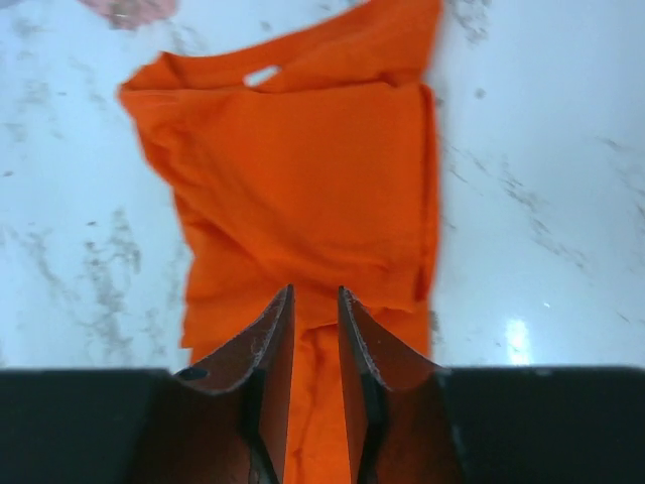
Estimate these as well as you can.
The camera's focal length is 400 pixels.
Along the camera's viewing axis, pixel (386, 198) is 26.1 centimeters out.
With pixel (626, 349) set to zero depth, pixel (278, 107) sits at 5.9 centimeters.
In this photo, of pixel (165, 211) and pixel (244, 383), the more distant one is pixel (165, 211).
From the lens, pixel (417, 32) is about 25.8 centimeters away.
